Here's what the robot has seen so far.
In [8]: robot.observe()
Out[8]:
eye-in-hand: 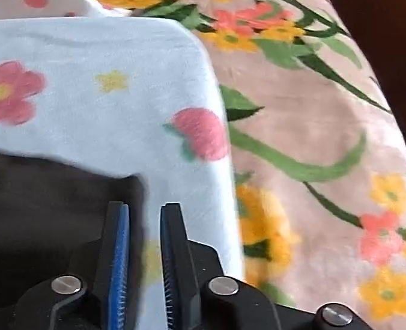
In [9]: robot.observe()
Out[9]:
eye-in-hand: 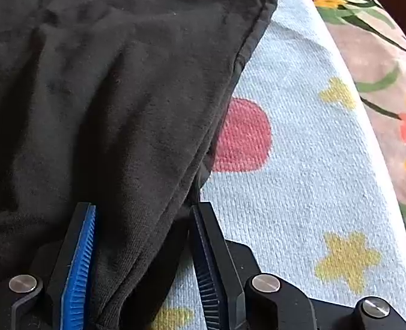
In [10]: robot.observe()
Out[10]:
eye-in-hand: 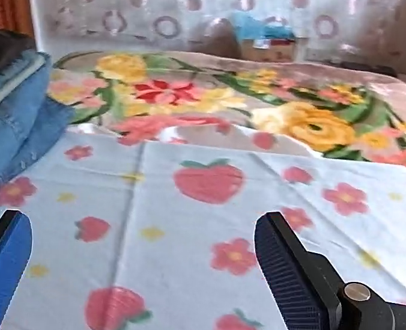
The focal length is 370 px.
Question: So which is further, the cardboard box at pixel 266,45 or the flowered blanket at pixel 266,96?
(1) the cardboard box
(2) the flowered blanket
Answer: (1)

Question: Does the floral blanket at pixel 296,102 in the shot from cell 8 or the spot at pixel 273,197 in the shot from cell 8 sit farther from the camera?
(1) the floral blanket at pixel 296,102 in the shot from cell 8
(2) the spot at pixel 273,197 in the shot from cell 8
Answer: (1)

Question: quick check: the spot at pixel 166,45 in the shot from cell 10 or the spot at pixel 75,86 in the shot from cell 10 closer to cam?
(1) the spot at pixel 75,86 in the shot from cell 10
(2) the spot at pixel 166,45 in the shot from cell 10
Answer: (1)

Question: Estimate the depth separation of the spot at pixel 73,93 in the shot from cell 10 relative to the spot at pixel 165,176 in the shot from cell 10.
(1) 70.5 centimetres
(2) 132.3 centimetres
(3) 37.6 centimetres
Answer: (1)

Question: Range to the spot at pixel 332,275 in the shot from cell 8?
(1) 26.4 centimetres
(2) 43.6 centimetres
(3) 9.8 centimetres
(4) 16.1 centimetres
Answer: (2)

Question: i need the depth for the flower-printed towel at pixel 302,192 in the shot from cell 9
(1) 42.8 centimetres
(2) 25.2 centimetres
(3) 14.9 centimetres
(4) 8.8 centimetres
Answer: (3)

